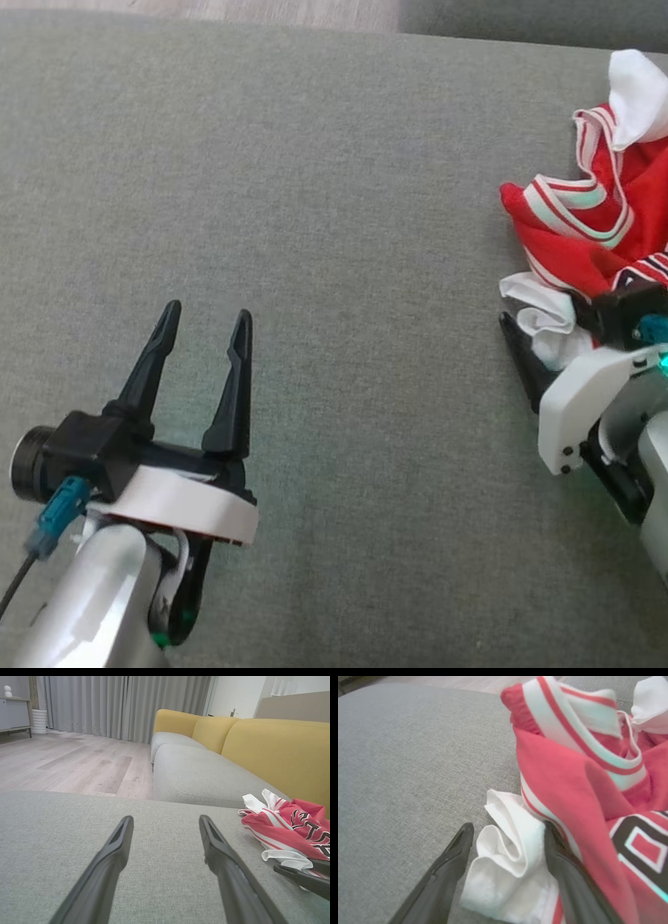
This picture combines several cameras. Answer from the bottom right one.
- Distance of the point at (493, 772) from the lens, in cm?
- 14.9 centimeters
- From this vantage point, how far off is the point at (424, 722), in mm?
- 218 millimeters
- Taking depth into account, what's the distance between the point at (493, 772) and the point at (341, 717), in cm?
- 29.4 centimeters
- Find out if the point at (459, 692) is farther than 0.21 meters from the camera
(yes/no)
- yes
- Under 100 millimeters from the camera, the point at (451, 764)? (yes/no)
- no
